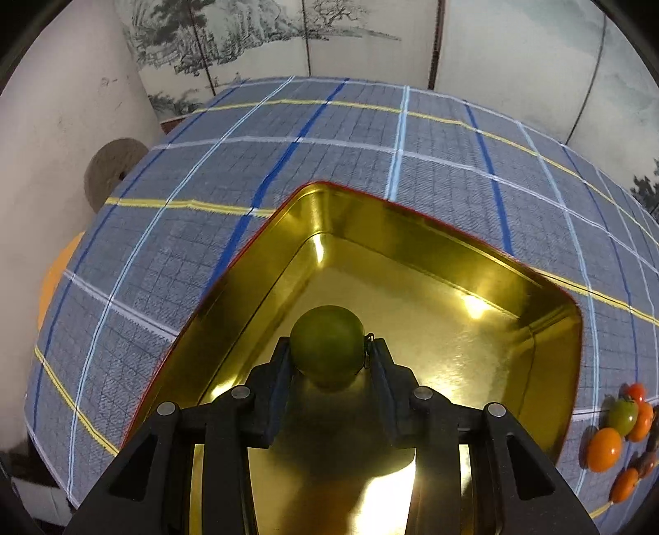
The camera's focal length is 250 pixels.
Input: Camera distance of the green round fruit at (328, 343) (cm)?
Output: around 10.3 cm
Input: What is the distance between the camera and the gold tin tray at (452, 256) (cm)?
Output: around 12.4 cm
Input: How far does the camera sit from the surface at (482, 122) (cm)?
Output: around 27.1 cm
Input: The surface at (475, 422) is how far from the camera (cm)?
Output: around 6.2 cm
